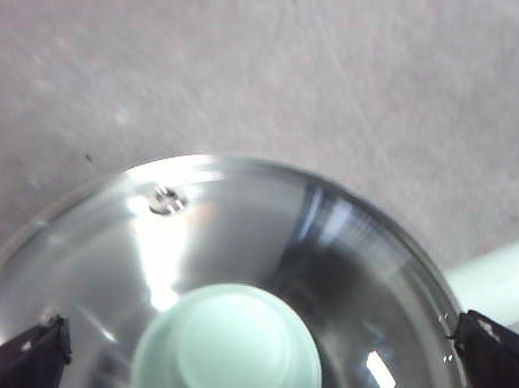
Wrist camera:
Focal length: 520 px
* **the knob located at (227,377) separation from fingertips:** 0.014 m
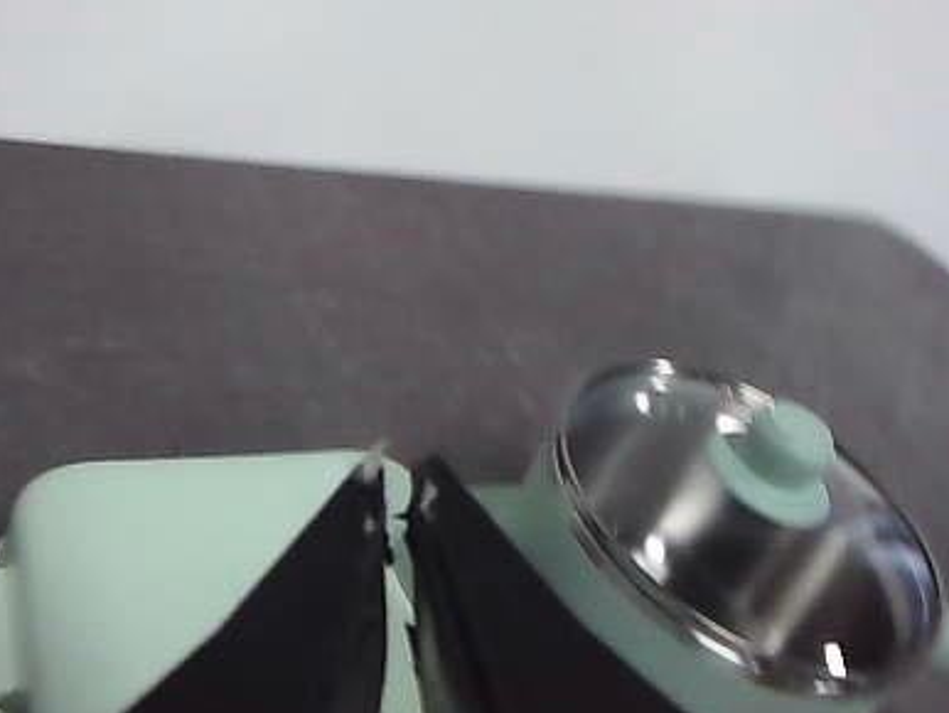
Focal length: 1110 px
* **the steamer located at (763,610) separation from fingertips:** 0.330 m
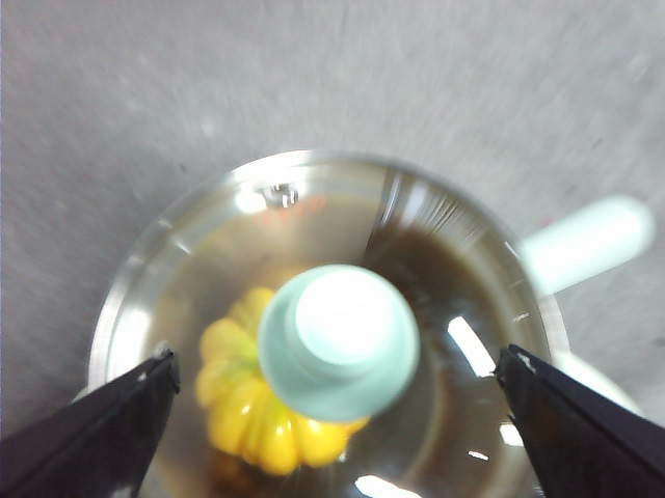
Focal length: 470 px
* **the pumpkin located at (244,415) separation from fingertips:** 0.085 m
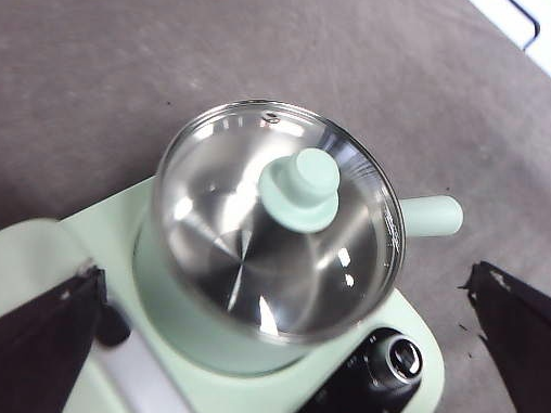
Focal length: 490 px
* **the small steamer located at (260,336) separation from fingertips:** 0.140 m
